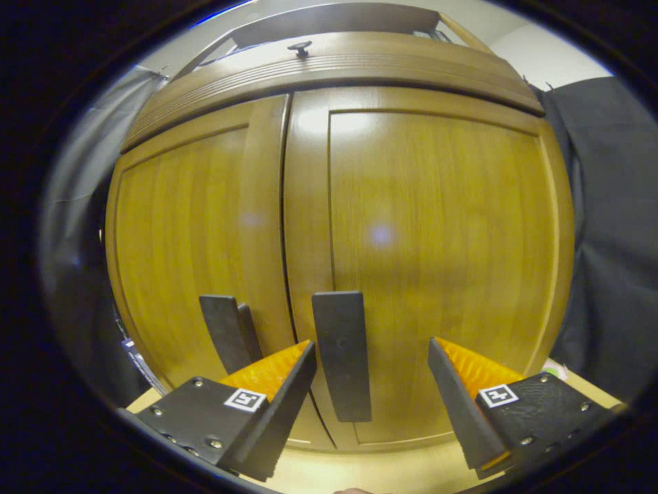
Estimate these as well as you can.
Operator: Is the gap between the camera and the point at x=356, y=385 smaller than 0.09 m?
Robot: No
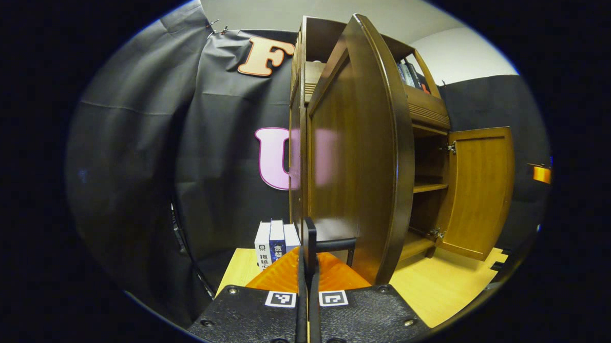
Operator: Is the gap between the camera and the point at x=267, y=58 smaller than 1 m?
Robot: Yes
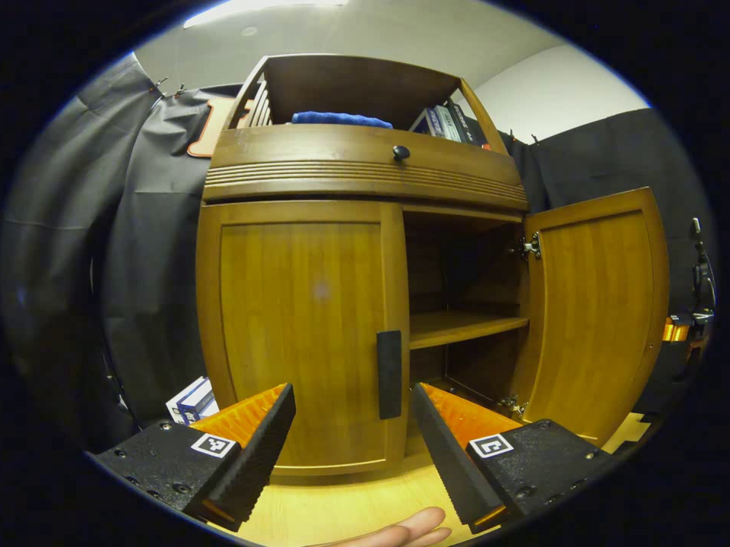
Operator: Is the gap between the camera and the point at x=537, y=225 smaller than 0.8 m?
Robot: Yes
